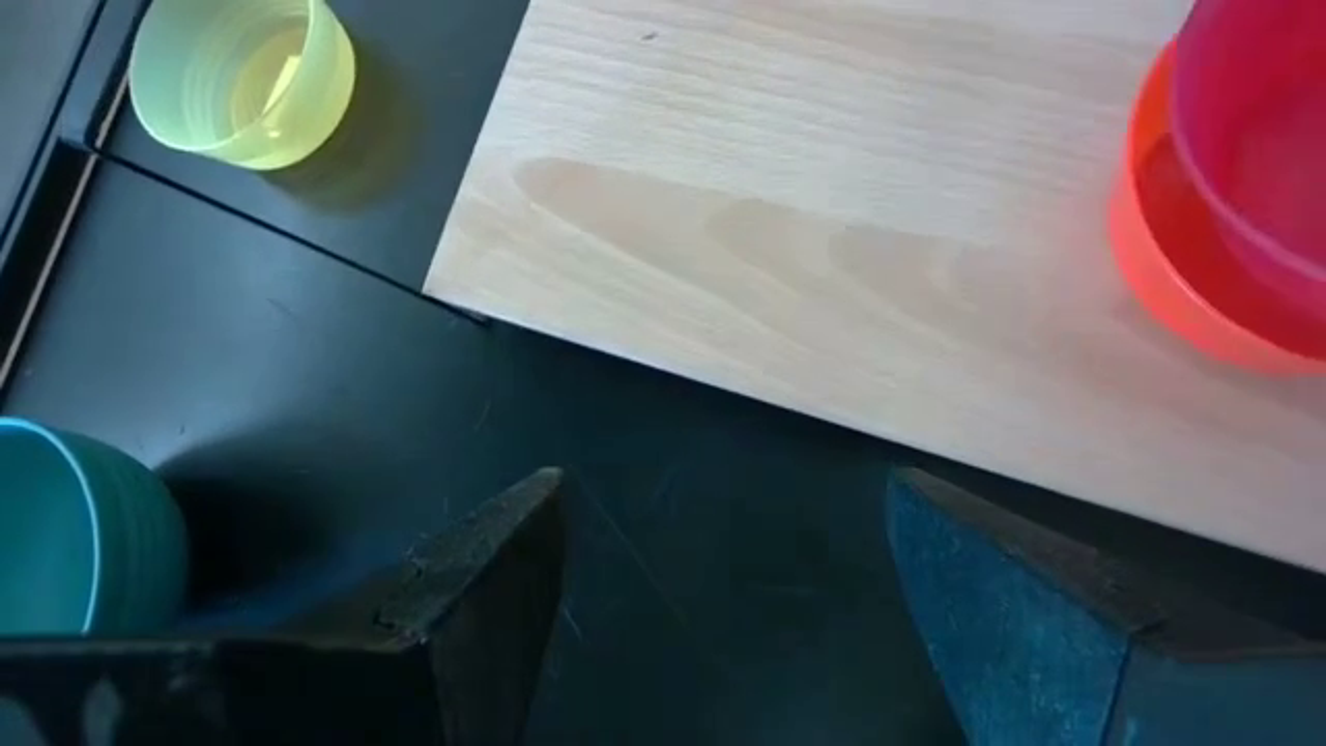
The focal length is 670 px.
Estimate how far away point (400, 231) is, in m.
0.355
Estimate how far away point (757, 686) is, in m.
0.271
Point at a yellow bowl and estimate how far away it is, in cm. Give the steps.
Location: (245, 77)
Edges: (129, 85), (353, 85)
Span in pixels = 353 − 129 = 224 px
Real span ≈ 12.4 cm
Depth = focal length × real span ÷ span in pixels = 670 × 12.4 ÷ 224 = 37.1 cm
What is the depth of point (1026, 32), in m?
0.239
